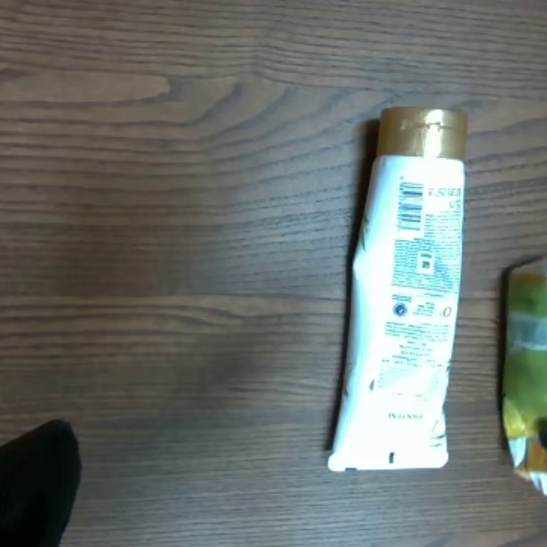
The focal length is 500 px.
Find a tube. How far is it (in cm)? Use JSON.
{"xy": [389, 438], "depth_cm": 28.7}
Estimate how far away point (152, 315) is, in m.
0.280
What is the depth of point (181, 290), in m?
0.281
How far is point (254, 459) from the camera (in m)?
0.296
